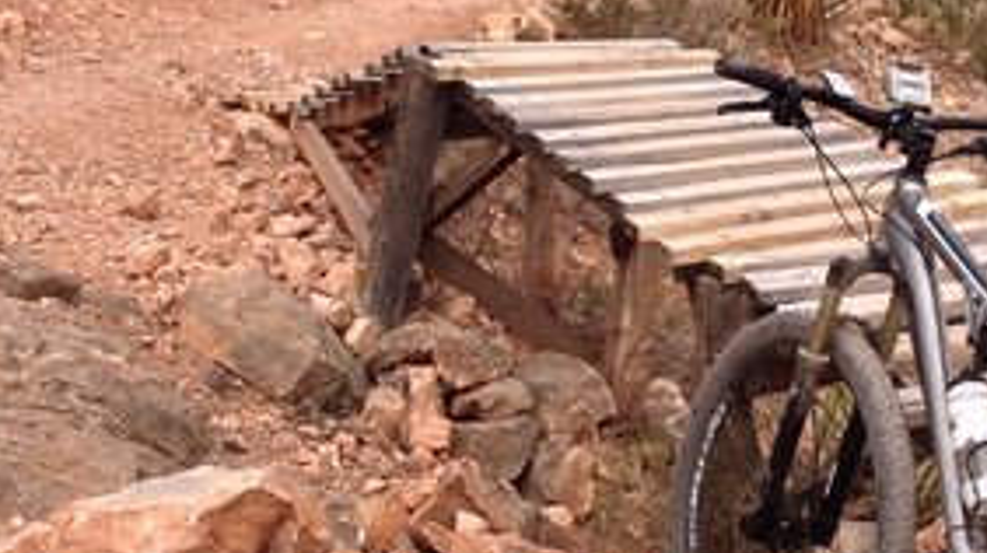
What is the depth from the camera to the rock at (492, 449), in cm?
603.1
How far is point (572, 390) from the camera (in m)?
6.213
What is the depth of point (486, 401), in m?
6.203
